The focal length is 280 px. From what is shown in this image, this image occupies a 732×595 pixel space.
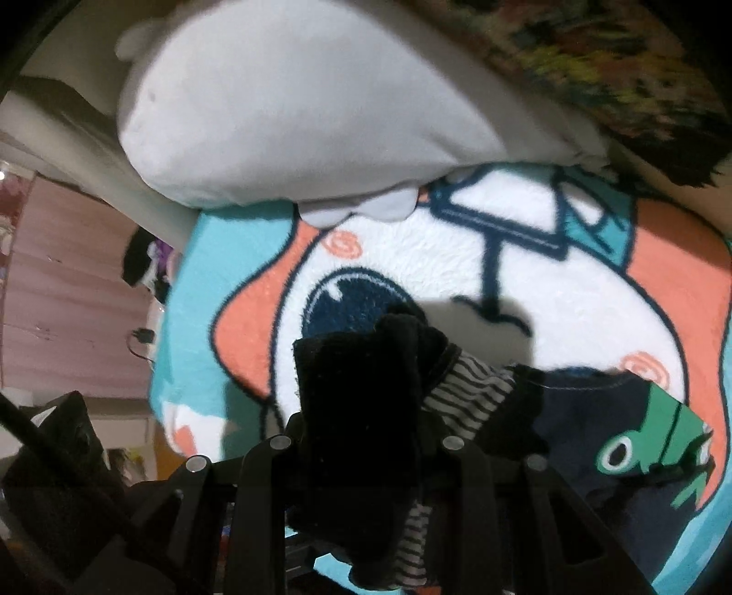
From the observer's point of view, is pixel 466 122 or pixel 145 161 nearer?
pixel 466 122

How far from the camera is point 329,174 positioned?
0.520 ft

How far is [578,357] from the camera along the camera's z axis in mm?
130

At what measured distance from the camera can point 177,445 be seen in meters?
0.266

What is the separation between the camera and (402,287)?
7.37 inches

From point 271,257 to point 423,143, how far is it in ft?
0.536

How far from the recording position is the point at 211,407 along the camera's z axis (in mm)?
248

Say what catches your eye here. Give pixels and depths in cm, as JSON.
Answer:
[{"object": "black pants", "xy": [362, 412], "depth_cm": 8.9}]

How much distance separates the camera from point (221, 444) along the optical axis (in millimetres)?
234

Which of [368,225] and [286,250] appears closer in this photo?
[368,225]

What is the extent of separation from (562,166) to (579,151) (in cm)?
1.9

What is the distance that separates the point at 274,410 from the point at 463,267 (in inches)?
7.04

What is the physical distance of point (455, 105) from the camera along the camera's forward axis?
11.2 centimetres

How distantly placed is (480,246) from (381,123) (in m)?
0.096

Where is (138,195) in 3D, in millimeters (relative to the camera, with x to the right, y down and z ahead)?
(-277, -146, 240)

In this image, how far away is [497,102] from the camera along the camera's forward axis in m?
0.110

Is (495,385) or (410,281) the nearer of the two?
(495,385)

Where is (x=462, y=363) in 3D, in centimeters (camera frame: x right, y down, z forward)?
(5.1, 2.5, 13.8)
